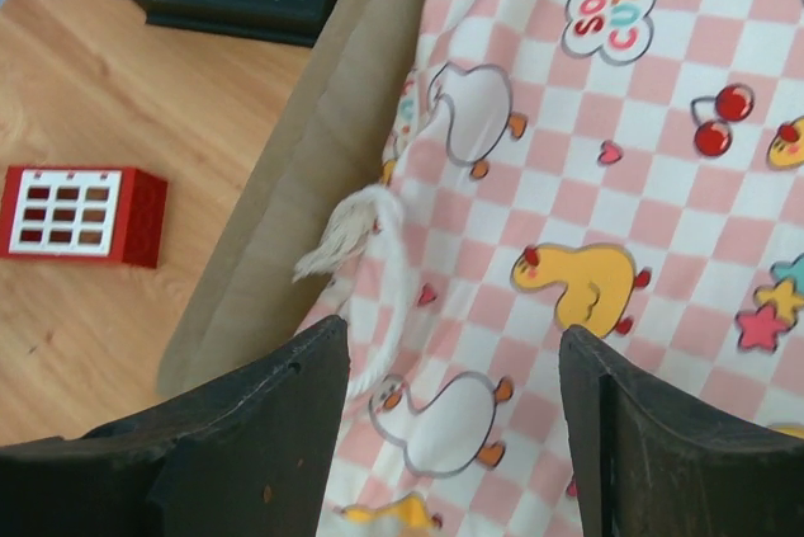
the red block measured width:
6.2 cm.
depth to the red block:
34.9 cm.
